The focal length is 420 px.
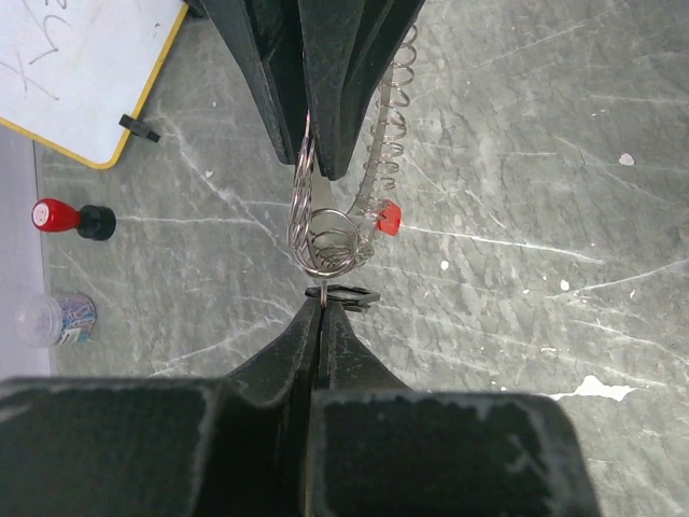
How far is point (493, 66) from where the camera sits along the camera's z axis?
14.13 inches

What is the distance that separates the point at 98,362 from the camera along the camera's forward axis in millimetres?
490

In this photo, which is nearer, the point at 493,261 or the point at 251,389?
the point at 251,389

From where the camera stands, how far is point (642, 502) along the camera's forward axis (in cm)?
30.6

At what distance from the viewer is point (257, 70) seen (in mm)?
109

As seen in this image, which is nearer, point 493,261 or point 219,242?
point 493,261

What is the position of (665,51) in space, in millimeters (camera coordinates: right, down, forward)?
(245, -159, 317)

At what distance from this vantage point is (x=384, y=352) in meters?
0.376

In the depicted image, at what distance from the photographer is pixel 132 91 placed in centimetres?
45.2

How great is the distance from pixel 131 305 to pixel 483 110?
420 mm

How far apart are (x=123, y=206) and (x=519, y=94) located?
43.5 cm

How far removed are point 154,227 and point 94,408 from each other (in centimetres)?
48.2

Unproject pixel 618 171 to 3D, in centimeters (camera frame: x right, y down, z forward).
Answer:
(21.3, -6.9, 32.3)

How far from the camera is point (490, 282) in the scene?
1.149ft

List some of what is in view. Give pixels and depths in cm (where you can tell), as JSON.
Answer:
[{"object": "grey marbled table", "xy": [517, 162], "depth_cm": 34.8}, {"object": "red-headed key", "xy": [390, 219]}]

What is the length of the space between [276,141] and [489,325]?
272 mm

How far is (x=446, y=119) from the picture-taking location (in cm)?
37.0

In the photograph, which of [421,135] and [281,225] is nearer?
[421,135]
